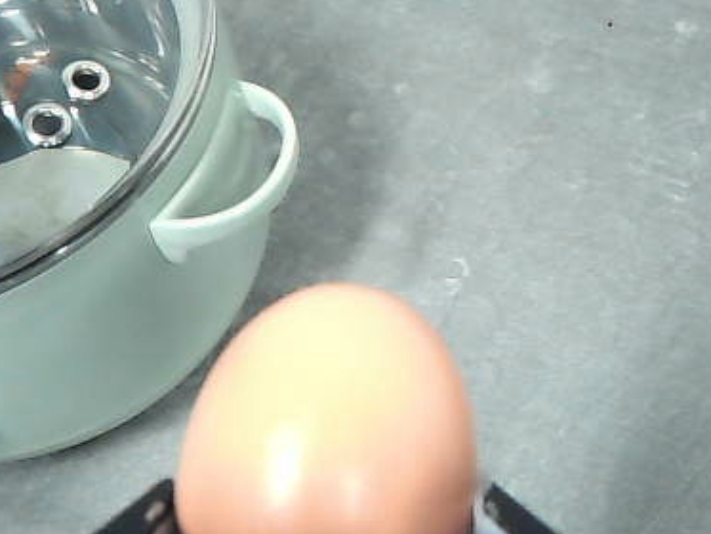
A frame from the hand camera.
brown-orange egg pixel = (326, 479)
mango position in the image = Mango not found
